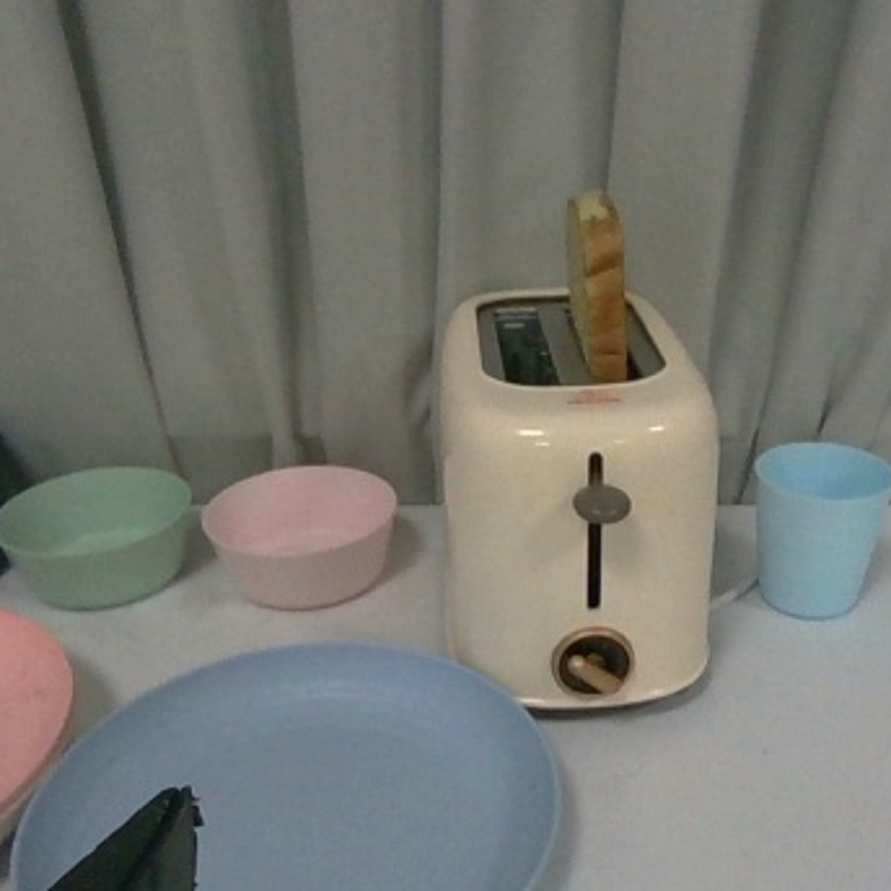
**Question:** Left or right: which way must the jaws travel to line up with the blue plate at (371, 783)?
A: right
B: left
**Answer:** B

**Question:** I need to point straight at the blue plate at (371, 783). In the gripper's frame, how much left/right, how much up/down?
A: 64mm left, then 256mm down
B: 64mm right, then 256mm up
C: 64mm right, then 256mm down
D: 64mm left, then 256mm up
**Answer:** A

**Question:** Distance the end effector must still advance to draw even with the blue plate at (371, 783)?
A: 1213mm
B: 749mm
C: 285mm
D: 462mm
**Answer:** C

